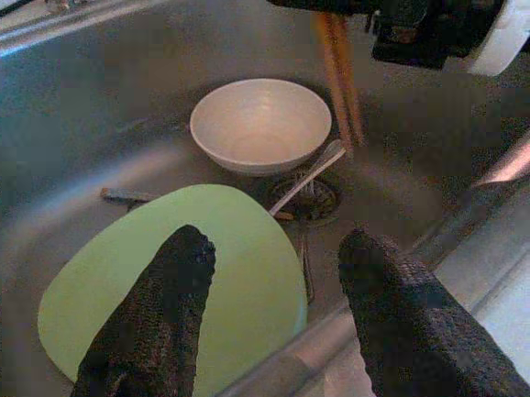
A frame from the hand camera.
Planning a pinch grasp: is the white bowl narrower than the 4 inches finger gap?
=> no
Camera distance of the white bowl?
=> around 16.7 inches
